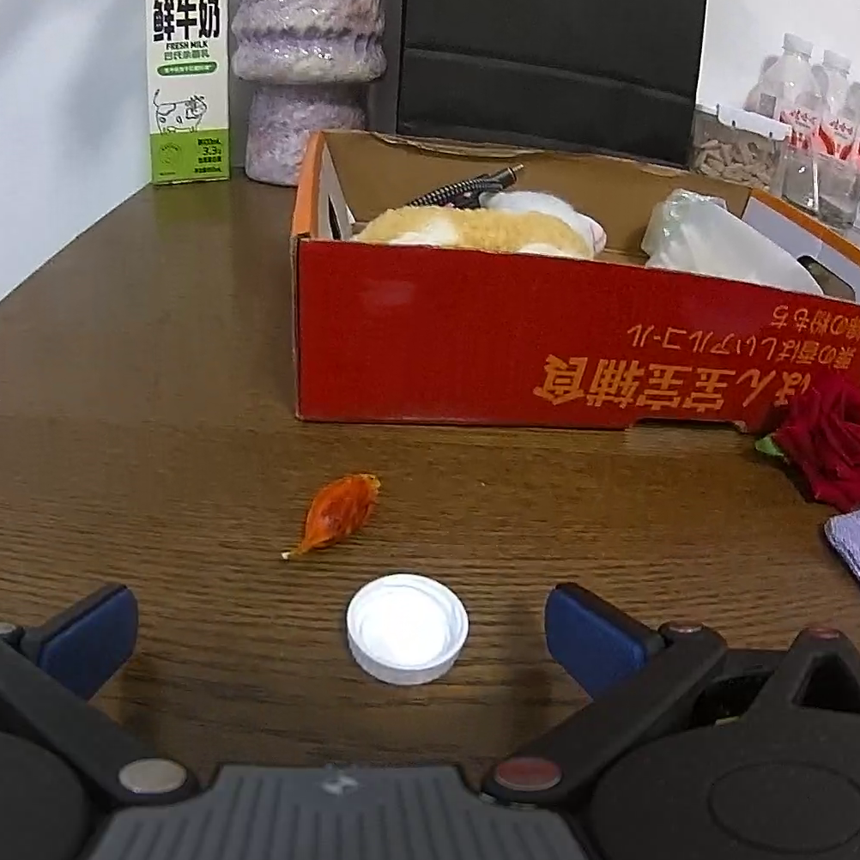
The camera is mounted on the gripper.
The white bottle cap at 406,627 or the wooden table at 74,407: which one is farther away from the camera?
The wooden table.
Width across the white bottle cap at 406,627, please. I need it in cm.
3.1 cm.
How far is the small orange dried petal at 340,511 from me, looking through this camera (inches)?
7.4 in.
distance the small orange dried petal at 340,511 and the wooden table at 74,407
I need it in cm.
12.9 cm.
